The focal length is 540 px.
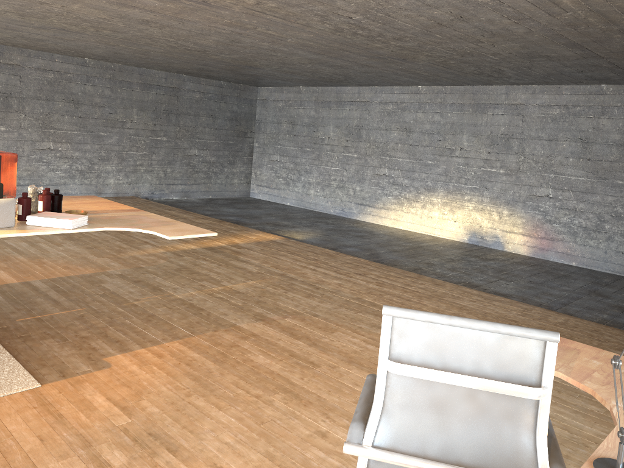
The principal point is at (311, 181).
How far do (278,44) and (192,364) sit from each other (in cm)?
420

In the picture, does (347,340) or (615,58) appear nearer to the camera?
(347,340)

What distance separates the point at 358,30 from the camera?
5.21 m

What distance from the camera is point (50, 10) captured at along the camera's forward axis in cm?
549

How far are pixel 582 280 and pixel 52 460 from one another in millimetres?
6468

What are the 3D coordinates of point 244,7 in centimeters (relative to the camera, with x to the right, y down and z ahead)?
(-59, -151, 467)

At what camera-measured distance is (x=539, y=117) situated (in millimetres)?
8124

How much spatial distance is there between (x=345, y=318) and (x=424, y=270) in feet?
8.43

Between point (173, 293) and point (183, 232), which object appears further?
point (173, 293)

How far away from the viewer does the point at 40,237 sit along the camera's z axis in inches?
251

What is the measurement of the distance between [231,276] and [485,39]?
3.38 metres

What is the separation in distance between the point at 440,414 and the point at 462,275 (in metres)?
5.43

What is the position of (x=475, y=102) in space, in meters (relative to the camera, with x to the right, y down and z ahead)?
(2.69, -1.31, 8.84)

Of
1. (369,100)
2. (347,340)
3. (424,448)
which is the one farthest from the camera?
(369,100)

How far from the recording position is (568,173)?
784cm

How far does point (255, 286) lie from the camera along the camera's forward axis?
5080 millimetres

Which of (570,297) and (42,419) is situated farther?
(570,297)

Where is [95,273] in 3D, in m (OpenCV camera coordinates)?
(-2.04, 0.86, 5.08)

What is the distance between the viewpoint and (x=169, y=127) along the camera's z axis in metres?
11.0

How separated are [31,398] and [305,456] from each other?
144cm

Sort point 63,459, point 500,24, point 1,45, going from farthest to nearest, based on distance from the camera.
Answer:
point 1,45 > point 500,24 > point 63,459

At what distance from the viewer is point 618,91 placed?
739cm

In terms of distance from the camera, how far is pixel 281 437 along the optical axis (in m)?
2.58
